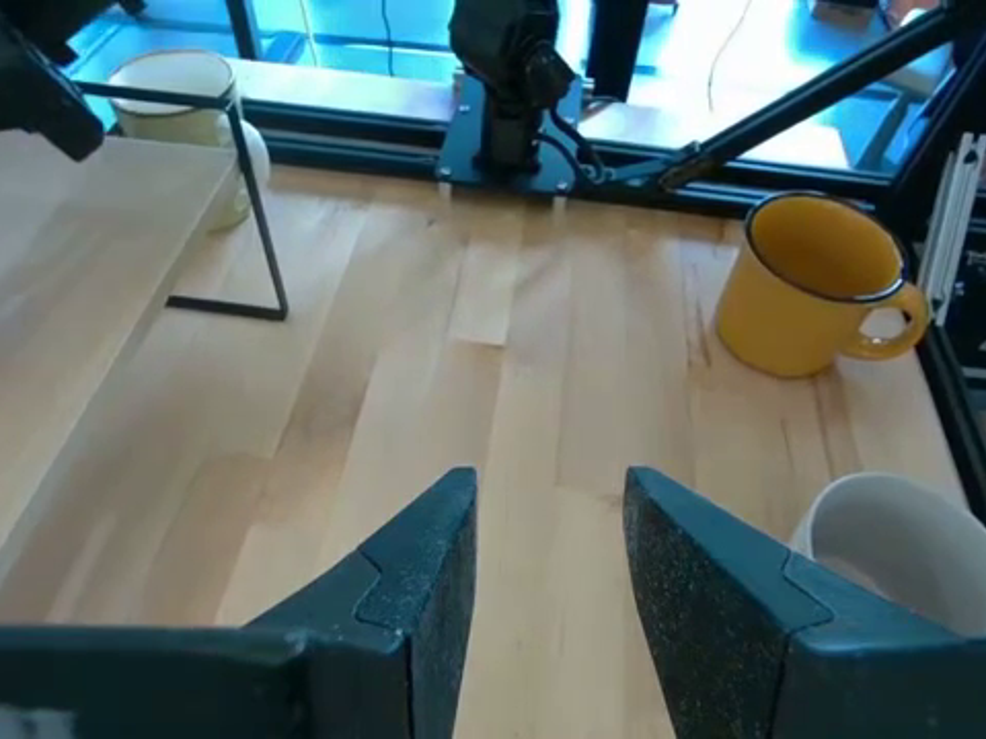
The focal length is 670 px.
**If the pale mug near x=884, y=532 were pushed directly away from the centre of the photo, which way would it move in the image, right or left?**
right

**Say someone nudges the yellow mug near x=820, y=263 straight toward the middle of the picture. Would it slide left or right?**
left

